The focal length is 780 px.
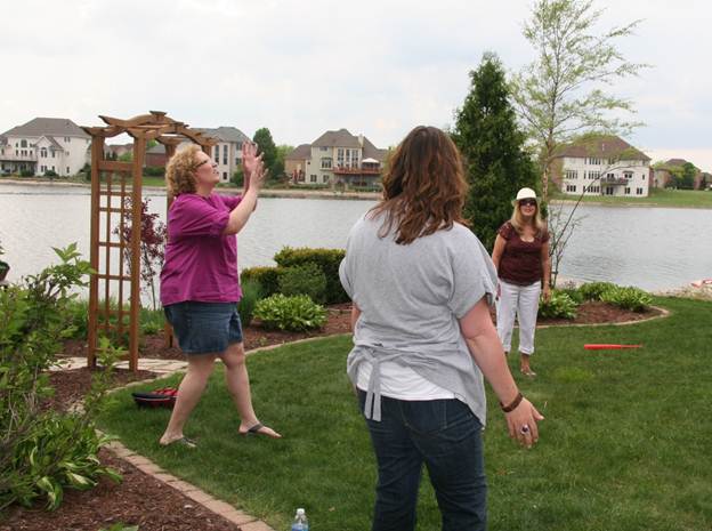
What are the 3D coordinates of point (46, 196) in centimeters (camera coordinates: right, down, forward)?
(-2097, -463, 5281)

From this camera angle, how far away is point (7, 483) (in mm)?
3416

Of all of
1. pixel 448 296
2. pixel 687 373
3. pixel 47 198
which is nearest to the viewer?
pixel 448 296

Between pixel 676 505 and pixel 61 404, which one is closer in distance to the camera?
pixel 676 505

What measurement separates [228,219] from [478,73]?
9.57 meters

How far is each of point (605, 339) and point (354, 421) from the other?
16.0 ft

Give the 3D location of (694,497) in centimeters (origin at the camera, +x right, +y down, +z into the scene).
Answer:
(189, 129, 436)

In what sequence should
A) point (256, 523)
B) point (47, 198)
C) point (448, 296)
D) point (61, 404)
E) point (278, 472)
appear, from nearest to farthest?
point (448, 296)
point (256, 523)
point (278, 472)
point (61, 404)
point (47, 198)

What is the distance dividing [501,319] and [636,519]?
11.6 ft

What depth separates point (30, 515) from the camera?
3801 mm

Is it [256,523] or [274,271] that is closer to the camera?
[256,523]

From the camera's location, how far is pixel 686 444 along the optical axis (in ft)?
17.5

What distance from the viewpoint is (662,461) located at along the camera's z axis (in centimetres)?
496

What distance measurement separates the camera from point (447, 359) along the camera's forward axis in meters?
2.63

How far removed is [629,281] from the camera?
22156mm

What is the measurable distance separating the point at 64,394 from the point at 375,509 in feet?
13.9

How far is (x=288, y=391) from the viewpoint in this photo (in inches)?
260

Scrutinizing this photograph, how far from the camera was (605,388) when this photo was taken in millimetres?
6859

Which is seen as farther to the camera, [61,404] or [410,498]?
[61,404]

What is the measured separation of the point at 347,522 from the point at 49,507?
4.82 ft

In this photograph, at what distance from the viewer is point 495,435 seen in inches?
213

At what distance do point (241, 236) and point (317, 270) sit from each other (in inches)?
662

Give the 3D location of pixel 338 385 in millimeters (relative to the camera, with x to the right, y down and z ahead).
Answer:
(-154, 1041, 6781)
